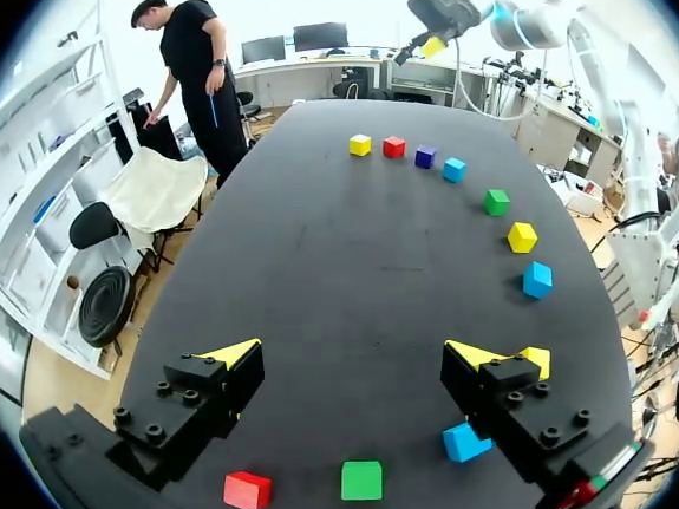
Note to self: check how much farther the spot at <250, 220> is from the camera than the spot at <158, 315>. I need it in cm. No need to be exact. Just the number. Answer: 10
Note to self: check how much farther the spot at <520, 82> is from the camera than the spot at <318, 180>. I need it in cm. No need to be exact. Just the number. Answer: 92
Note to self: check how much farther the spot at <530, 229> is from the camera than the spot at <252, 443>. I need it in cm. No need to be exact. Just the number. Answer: 10
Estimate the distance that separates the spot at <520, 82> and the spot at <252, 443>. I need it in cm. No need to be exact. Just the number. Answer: 260
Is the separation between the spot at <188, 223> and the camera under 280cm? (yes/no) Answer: Yes.
